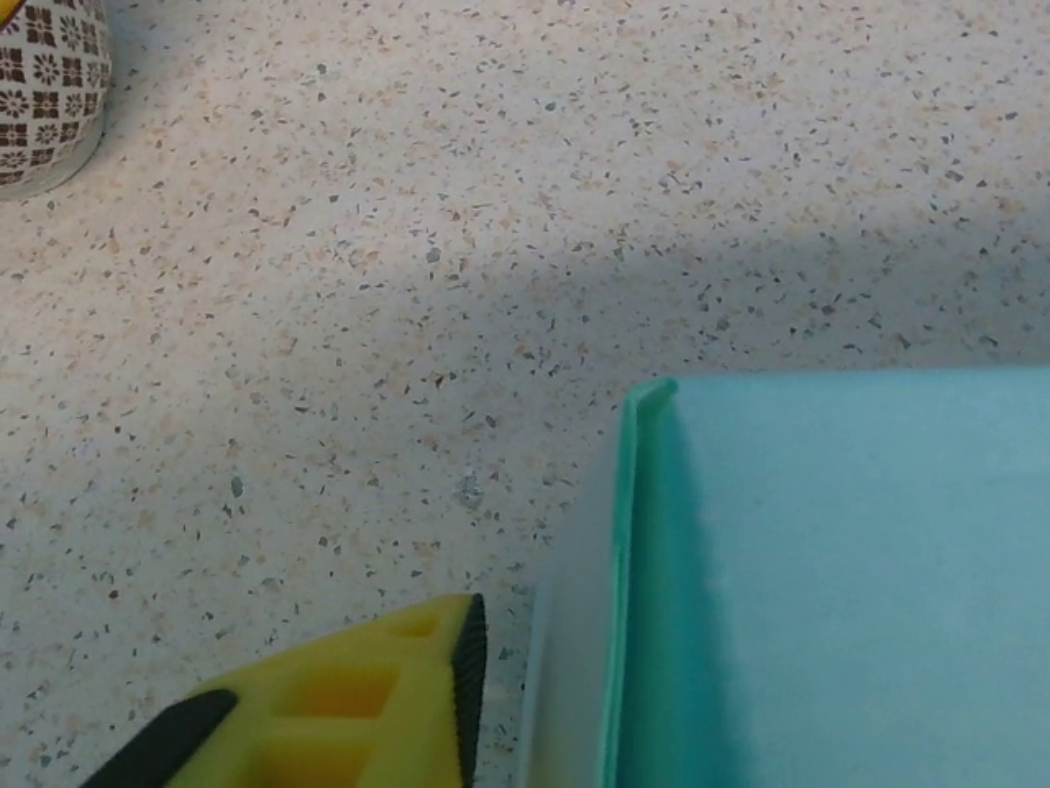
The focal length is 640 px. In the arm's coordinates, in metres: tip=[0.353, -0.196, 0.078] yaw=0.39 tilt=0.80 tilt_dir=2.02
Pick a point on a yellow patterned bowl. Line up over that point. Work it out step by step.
Yellow patterned bowl: at (56, 64)
Going straight down, the gripper lands at: (549, 622)
Error right in the image ~ -0.126 m
Error up in the image ~ 0.134 m
Image right, in the arm's axes = (cos(yaw), sin(yaw)) = (cos(0.39), sin(0.39)) = (0.925, 0.380)
Image up, in the arm's axes = (-sin(yaw), cos(yaw)) = (-0.380, 0.925)
Move = error right * image right + error up * image up = -0.126 * (0.925, 0.380) + 0.134 * (-0.380, 0.925) = (-0.167, 0.076) m
Target = tip + move = (0.353, -0.196) + (-0.167, 0.076) = (0.186, -0.120) m
Length of the move = sqrt((-0.167)**2 + 0.076**2) = 0.183 m
Lined up to begin with (within 0.02 m)? 0.183 >= 0.02, so no
